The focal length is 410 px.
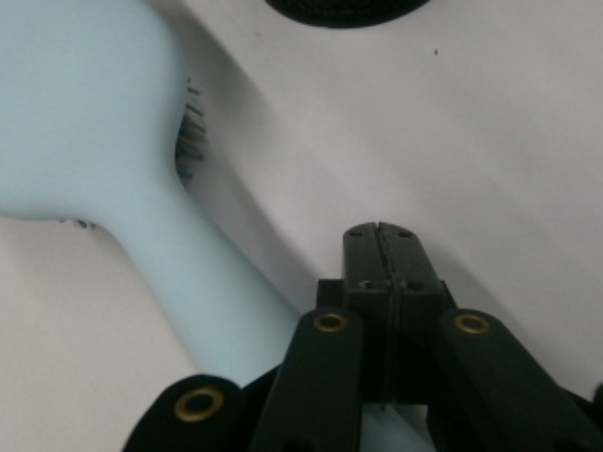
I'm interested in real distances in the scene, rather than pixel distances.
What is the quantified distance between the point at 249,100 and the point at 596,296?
119mm

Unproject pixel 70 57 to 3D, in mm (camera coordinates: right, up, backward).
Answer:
(-59, 43, -109)

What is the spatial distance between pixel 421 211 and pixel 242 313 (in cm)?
5.9

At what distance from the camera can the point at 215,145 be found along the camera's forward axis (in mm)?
138

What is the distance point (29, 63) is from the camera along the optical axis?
0.357ft

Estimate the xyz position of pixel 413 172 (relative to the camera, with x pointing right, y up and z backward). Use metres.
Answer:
(0.034, 0.016, -0.120)

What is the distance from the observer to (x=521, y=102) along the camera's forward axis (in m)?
0.119

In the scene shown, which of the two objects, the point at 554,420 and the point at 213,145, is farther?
the point at 213,145

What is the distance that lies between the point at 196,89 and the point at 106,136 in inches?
2.04

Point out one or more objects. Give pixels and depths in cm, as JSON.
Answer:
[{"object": "handle", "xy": [191, 283], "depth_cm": 9.9}]

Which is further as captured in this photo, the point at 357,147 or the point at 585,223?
the point at 357,147

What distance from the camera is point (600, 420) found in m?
0.051

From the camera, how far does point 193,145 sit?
0.140 meters

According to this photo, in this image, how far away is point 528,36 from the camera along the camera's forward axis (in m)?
0.126

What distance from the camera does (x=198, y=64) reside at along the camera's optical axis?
151mm

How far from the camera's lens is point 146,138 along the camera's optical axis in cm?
10.4

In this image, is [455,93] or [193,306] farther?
[455,93]

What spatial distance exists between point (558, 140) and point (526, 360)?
83 mm
